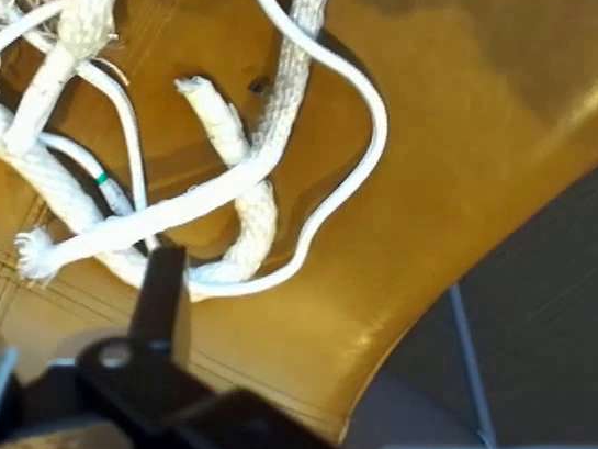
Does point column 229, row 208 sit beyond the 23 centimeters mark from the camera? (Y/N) Y.
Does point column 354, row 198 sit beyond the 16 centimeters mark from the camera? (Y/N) Y.
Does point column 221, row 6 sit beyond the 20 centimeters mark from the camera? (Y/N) Y.
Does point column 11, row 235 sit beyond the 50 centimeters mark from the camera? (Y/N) N.
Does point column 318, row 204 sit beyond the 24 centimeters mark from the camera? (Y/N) Y.
